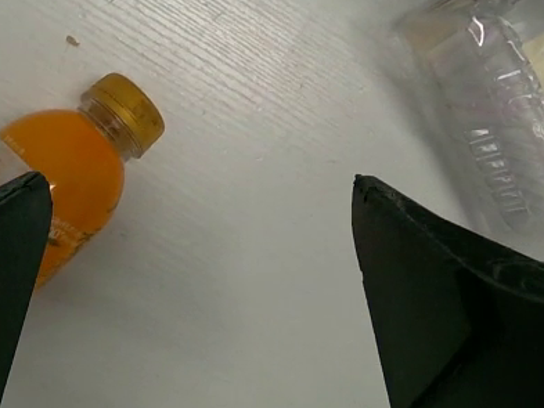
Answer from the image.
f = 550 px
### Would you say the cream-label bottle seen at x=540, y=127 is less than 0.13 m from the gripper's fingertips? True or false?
False

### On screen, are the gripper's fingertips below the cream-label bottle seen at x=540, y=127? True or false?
True

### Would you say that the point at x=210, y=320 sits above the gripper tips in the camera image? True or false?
False

